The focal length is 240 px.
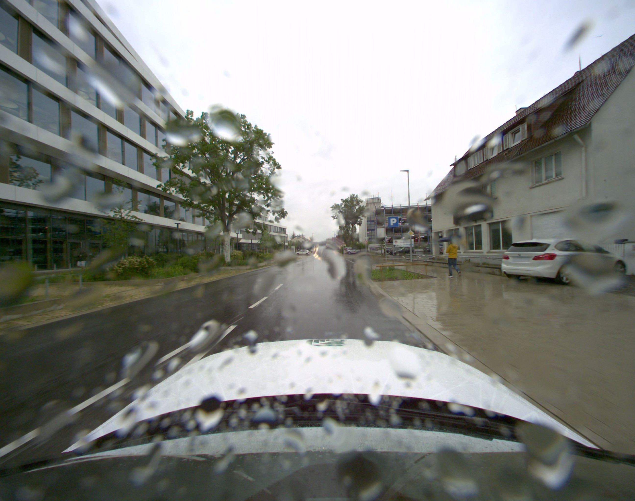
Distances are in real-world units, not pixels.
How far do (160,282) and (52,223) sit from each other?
18409 millimetres

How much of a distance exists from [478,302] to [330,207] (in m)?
70.7

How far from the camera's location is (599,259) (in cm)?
832

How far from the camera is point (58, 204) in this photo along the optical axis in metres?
19.7

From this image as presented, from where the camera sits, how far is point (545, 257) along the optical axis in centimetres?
790

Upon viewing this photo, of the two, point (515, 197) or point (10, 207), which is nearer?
point (515, 197)

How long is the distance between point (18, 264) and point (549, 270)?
1658 inches

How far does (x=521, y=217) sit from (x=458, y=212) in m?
6.20

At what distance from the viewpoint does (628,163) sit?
33.9ft

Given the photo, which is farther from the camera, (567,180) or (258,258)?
(258,258)

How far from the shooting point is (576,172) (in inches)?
430

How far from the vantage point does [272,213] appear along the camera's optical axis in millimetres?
25046

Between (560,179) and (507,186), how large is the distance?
326cm

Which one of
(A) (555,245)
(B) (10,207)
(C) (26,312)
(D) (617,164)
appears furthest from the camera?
(B) (10,207)

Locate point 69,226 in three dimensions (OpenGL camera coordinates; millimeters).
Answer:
(-31842, 2809, -30014)

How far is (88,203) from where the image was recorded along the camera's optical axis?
22.2m

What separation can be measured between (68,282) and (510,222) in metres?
24.3

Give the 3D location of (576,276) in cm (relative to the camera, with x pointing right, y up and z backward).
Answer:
(866, -90, -809)

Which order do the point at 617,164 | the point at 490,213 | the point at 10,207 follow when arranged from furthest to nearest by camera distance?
the point at 10,207, the point at 490,213, the point at 617,164

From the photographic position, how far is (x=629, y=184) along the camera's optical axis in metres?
10.3

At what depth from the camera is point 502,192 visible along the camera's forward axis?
15336 millimetres

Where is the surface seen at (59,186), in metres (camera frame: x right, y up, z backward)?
(-22.37, 5.28, -20.23)

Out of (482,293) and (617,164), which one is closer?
(482,293)
